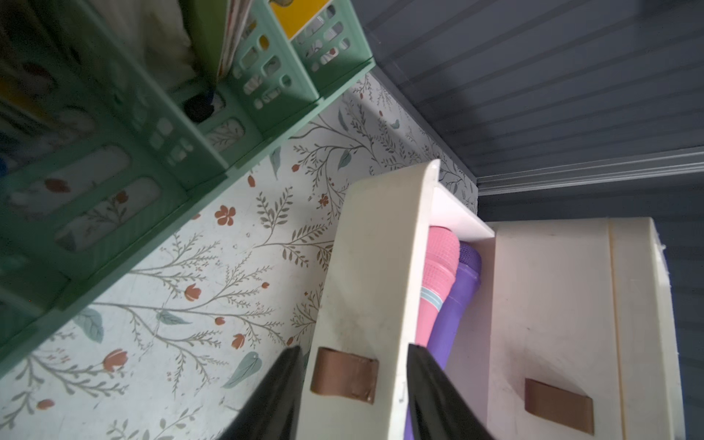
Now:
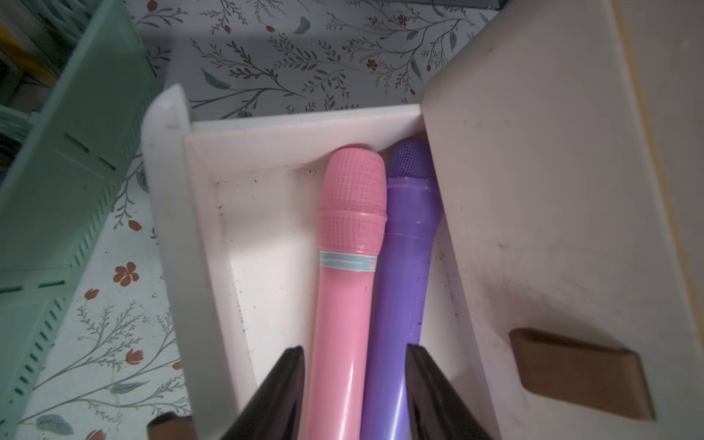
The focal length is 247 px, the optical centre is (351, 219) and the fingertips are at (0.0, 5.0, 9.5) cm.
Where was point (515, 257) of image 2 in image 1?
[536, 338]
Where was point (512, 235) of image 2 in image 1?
[538, 325]
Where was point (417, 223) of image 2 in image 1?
[462, 295]
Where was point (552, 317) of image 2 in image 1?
[549, 375]
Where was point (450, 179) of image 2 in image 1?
[504, 281]
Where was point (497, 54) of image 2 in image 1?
[554, 239]
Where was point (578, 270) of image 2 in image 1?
[572, 353]
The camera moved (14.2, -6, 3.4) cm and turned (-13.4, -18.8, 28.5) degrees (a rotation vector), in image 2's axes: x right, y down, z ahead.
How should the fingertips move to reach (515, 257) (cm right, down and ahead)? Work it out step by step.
Same point in image 1: (536, 338)
Lens distortion: small
With the camera's turn undone = (536, 338) rotated by (13.4, 18.8, -28.5) degrees = (734, 148)
Disparity in x = 734 - 515 = 219 px
Pixels from centre = 734 - 351 = 383 px
Depth = (focal length · move right - pixels from centre · move ahead) / disparity = (247 · 14.2 - 383 · 3.4) / 219 = (3507.4 - 1302.2) / 219 = 2205.2 / 219 = 10.1 cm
Right of the camera = (x - centre x) · depth / focal length = (515 - 351) · 10.1 / 247 = 6.7 cm
Down from the camera = (y - centre y) · depth / focal length = (257 - 219) · 10.1 / 247 = 1.6 cm
From the fingertips = (right, down, depth) - fingertips = (6.7, 1.6, 10.1) - (0.0, 5.0, 9.5) = (6.7, -3.4, 0.6) cm
Would closing now pinch that exact spot? no
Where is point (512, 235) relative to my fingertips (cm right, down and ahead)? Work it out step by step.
Same point in image 1: (538, 325)
Lens distortion: small
With the camera's turn undone = (538, 325) rotated by (13.4, 18.8, -28.5) degrees = (733, 130)
Disparity in x = 733 - 512 = 221 px
Pixels from centre = 733 - 351 = 382 px
Depth = (focal length · move right - pixels from centre · move ahead) / disparity = (247 · 14.2 - 382 · 3.4) / 221 = (3507.4 - 1298.8) / 221 = 2208.6 / 221 = 10.0 cm
Right of the camera = (x - centre x) · depth / focal length = (512 - 351) · 10.0 / 247 = 6.5 cm
Down from the camera = (y - centre y) · depth / focal length = (235 - 219) · 10.0 / 247 = 0.6 cm
From the fingertips = (right, down, depth) - fingertips = (6.5, 0.6, 10.0) - (0.0, 5.0, 9.5) = (6.5, -4.4, 0.5) cm
Would closing now pinch that exact spot? no
